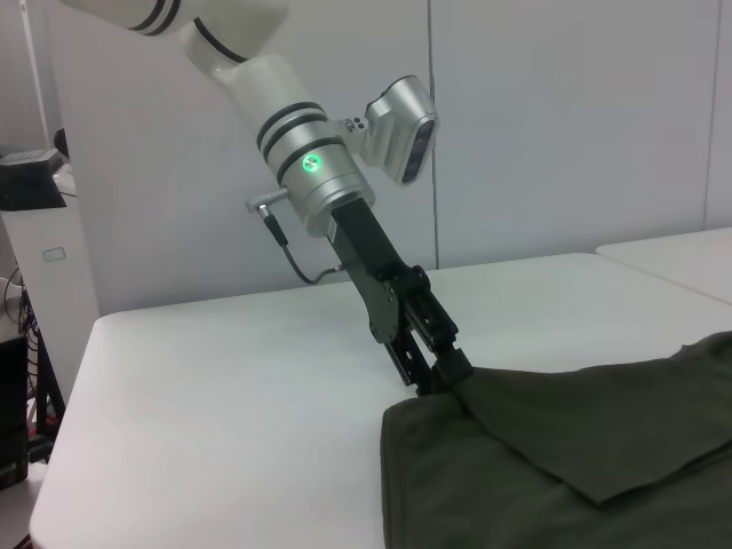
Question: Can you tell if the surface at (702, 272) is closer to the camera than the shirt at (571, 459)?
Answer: No.

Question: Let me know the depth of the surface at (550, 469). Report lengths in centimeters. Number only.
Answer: 40.5

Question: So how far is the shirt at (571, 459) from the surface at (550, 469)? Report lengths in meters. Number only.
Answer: 0.017

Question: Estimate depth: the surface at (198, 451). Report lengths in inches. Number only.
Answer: 17.9

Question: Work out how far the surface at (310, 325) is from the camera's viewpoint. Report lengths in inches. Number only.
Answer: 26.8

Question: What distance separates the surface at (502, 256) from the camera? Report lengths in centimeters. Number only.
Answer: 89.5

